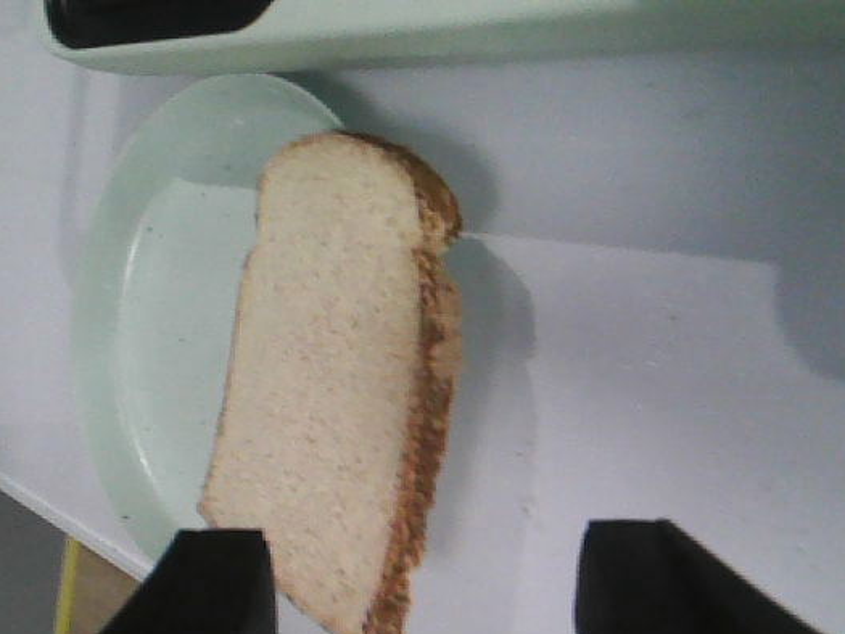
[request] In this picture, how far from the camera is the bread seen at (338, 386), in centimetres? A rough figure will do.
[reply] roughly 23cm
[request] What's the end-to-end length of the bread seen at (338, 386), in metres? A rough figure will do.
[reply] roughly 0.14m
